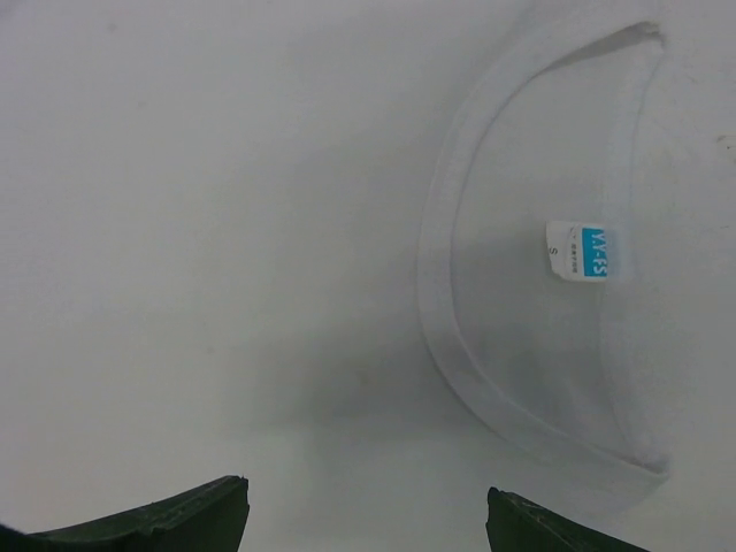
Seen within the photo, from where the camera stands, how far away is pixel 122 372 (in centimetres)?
18.9

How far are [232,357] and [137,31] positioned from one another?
0.13m

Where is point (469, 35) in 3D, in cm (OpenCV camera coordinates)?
(3.9, -8.9, 16.6)

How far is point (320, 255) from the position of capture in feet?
0.59

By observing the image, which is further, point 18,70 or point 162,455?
point 162,455

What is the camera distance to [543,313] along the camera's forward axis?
7.50 inches

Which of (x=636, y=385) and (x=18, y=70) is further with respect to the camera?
(x=636, y=385)

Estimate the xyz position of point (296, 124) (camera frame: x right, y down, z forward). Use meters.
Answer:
(-0.026, -0.056, 0.171)

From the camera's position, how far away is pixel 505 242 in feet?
0.60

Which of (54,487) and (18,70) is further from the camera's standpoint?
(54,487)

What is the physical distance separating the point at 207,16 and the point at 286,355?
0.13m

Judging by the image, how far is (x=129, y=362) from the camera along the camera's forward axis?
7.39 inches

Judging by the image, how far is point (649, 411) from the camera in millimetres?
203

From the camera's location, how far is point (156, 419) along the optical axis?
19.5 cm

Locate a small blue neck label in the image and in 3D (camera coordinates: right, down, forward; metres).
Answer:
(581, 252), at (0.089, -0.009, 0.185)

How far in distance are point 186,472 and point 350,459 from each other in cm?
7.3

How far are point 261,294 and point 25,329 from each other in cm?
9.8

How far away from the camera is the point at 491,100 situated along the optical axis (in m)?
0.17
